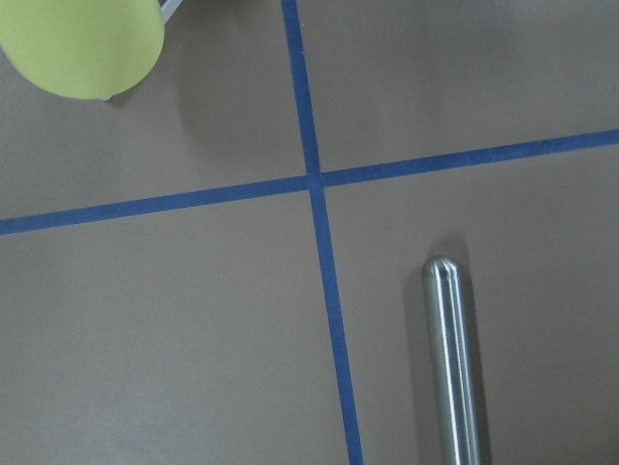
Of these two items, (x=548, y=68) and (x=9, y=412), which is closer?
(x=548, y=68)

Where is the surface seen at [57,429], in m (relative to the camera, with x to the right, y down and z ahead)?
(-0.176, 0.138, 0.329)

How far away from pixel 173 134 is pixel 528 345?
0.281 metres

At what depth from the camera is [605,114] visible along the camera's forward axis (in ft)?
1.013

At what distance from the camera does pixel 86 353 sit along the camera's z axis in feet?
1.063

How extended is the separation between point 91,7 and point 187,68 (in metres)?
0.138

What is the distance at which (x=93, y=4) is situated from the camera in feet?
0.562

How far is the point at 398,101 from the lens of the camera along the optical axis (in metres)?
0.308

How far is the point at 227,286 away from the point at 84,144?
0.133 m

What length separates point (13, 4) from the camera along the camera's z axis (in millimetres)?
162

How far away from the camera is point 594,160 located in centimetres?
31.1

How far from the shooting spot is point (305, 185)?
31.4 centimetres

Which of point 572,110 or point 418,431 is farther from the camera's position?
point 418,431

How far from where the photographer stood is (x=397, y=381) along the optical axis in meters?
0.325

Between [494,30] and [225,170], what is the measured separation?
19.9 cm

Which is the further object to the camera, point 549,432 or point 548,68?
point 549,432

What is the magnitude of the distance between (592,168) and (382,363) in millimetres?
193

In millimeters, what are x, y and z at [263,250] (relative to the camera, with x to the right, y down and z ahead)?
(-31, 12, 318)

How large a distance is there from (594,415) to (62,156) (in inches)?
16.02

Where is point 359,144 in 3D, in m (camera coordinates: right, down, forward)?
(0.033, -0.058, 0.311)

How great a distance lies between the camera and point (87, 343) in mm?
323
